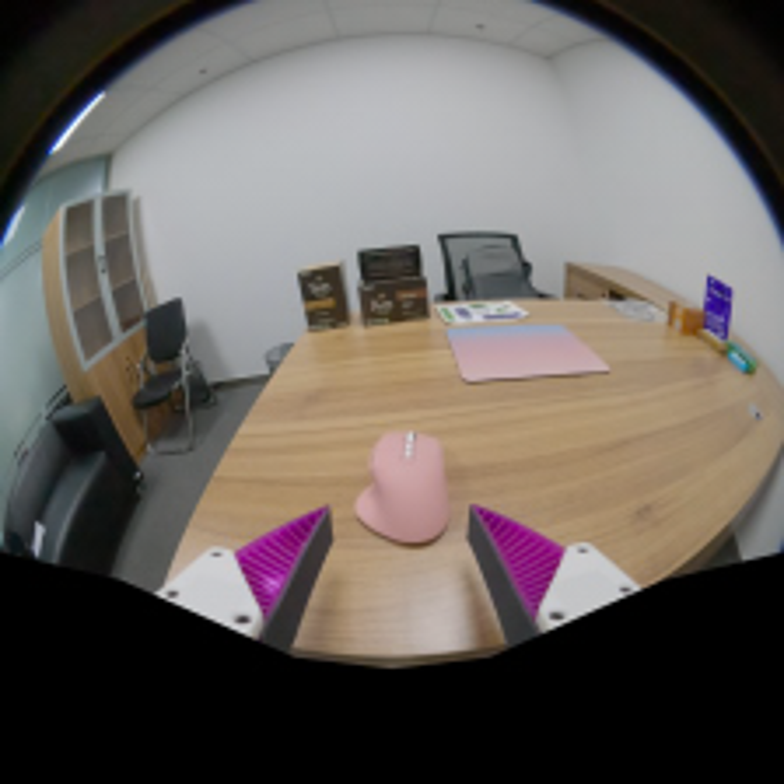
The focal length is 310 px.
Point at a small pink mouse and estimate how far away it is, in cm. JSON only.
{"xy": [407, 502], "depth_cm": 23.1}
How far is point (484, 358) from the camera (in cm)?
47.8
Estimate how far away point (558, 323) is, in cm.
59.1
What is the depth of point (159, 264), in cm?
162.6
